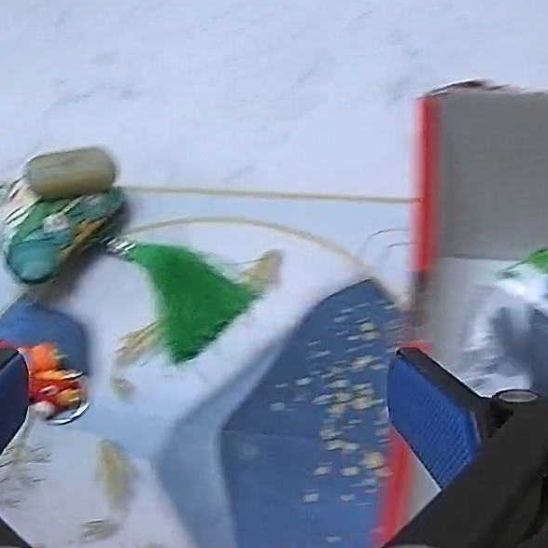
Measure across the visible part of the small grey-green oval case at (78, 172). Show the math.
Actual size ≈ 5.1 cm
Edge pixels: (24, 181), (117, 166)
Size in pixels = √((117 - 24)² + (181 - 166)²) = 94 px
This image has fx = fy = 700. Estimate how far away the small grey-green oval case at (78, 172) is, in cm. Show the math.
Depth = focal length · actual size / size in pixels = 700 · 5.1 / 94 = 38.0 cm
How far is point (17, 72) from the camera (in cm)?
52.9
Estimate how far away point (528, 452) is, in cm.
7.6
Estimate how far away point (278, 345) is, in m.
0.33
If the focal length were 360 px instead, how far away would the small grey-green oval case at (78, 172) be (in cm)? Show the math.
Depth = focal length · actual size / size in pixels = 360 · 5.1 / 94 = 19.5 cm
